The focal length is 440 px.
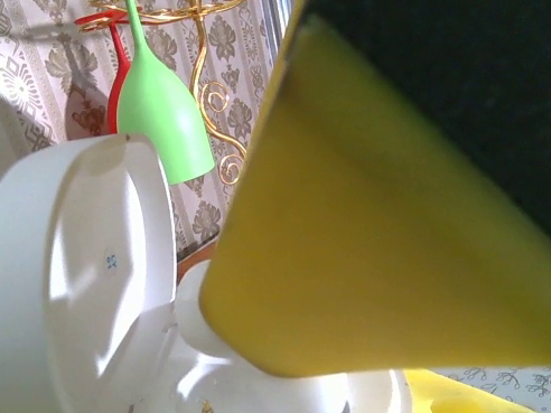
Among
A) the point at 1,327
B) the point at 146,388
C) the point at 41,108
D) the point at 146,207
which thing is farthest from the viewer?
the point at 41,108

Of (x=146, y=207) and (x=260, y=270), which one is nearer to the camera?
(x=260, y=270)

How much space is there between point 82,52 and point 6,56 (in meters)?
0.091

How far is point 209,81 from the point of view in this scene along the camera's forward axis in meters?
0.711

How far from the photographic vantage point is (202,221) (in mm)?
710

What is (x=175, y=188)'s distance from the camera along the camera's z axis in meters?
0.661

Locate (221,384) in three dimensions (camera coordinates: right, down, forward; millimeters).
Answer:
(-8, 25, 60)

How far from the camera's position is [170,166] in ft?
1.271

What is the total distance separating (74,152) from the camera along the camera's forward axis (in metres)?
0.055

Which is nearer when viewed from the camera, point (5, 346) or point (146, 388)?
point (5, 346)

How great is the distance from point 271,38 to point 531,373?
0.693 m

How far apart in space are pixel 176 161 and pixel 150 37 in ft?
1.017

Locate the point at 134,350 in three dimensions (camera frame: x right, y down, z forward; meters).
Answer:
(-0.024, 0.025, 0.073)

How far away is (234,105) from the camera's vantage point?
2.502ft

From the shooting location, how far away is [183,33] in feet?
2.166

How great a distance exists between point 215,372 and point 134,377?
0.044 feet

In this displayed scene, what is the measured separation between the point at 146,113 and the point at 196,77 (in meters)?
0.113

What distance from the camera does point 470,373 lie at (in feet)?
1.131

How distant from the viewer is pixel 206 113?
2.312 ft

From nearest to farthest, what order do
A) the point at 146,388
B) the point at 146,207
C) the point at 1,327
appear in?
the point at 1,327
the point at 146,388
the point at 146,207

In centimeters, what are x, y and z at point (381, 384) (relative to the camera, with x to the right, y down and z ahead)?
(1.5, 2.5, 6.0)

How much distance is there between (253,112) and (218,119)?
0.309 feet

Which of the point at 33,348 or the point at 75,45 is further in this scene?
the point at 75,45
